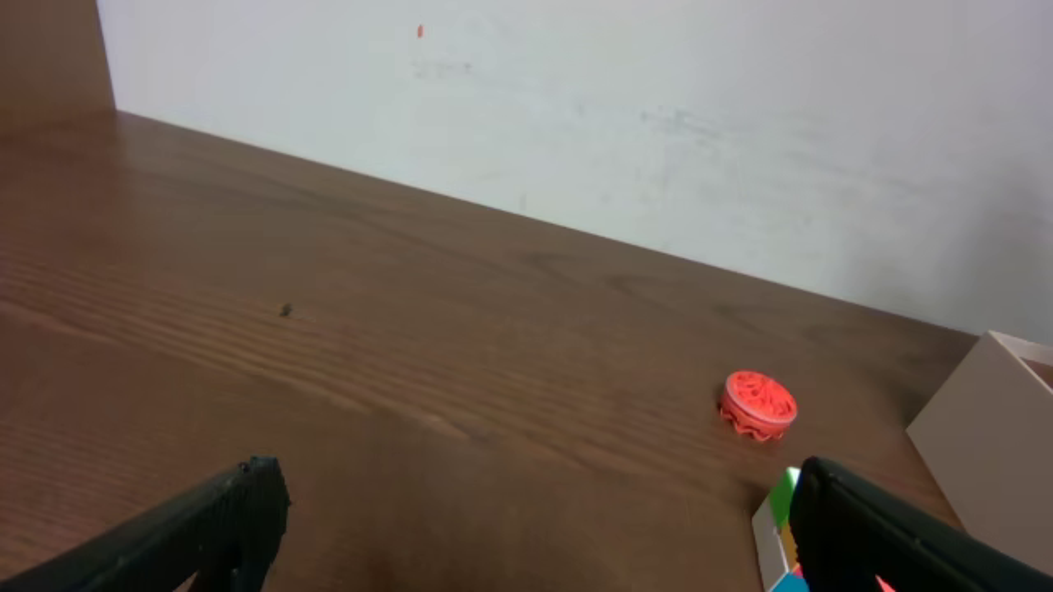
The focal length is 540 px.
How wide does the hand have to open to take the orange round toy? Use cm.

5.0

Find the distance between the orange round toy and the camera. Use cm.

37.7

